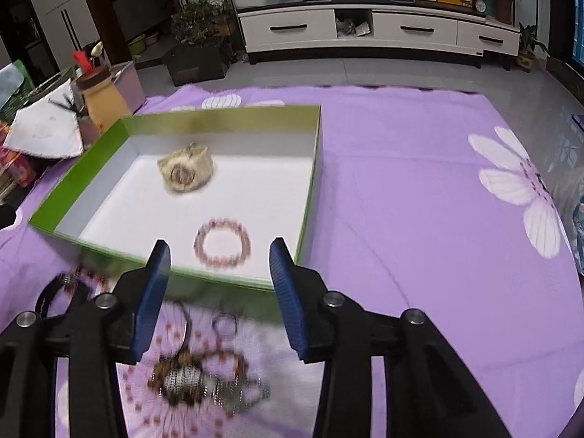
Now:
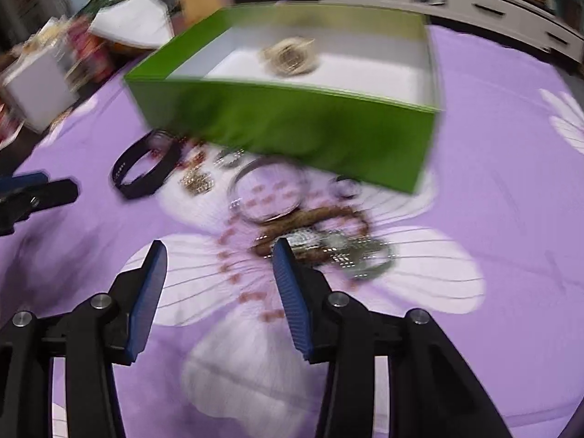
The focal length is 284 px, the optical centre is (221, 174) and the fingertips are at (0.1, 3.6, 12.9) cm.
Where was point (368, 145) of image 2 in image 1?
[242, 287]
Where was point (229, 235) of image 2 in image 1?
[129, 372]
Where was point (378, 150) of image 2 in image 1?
[253, 290]
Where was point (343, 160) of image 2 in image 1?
[221, 301]
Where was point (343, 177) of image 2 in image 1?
[222, 316]
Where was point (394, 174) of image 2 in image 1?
[270, 308]
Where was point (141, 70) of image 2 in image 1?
[36, 219]
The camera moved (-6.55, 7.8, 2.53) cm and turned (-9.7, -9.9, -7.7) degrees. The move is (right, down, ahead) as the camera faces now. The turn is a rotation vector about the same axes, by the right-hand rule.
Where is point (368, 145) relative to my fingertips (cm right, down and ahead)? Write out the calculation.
Match in image 1: (242, 287)
Lens distortion: too large to triangulate
Depth: about 16.6 cm
Right of the camera: about 9.6 cm
Down from the camera: about -1.9 cm
Offset = (right, down, depth) - fingertips = (9.6, -1.9, 16.6) - (0.1, 3.6, 12.9) = (9.5, -5.5, 3.7) cm
Between the fingers? no
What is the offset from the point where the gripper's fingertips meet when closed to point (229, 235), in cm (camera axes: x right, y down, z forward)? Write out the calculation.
Match in image 1: (129, 372)
Lens distortion: too large to triangulate
Depth: about 19.6 cm
Right of the camera = (x - centre x) * depth / focal length = (229 - 221) * 19.6 / 284 = 0.6 cm
Down from the camera = (y - centre y) * depth / focal length = (235 - 174) * 19.6 / 284 = 4.2 cm
Offset = (right, down, depth) - fingertips = (0.6, 4.2, 19.6) - (0.1, 3.6, 12.9) = (0.5, 0.6, 6.7) cm
Between the fingers? no
